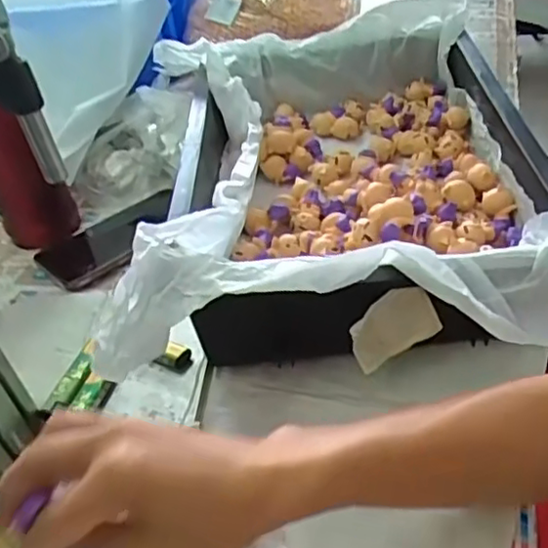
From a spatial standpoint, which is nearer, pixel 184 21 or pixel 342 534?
pixel 342 534

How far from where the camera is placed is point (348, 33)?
759 millimetres

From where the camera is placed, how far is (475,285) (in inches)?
16.57

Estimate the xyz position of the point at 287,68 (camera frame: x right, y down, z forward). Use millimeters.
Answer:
(18, -244, 781)

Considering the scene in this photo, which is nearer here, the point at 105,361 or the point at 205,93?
the point at 105,361

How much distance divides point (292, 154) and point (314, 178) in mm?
46

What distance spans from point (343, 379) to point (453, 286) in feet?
0.403

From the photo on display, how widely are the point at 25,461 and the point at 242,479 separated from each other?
0.348 ft

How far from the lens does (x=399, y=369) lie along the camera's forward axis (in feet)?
1.576

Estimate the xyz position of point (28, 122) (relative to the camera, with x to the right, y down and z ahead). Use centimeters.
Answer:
(-15.5, -9.6, 43.2)

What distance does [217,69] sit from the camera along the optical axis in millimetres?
713

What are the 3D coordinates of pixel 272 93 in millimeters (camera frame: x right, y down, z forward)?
(0, -218, 792)

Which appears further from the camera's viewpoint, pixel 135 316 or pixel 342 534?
pixel 135 316

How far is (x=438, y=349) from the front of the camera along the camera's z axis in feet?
1.596

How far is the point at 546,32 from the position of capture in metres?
2.332

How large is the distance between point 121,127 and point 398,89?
13.09 inches

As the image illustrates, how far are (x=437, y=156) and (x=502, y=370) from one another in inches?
11.02

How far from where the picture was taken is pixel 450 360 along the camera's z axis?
48.0 centimetres

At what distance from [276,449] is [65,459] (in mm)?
103

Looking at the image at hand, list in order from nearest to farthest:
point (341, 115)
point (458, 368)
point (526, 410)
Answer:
point (526, 410), point (458, 368), point (341, 115)

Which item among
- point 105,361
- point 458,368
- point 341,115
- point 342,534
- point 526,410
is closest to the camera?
point 526,410

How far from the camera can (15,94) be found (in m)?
0.424

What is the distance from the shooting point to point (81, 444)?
323mm
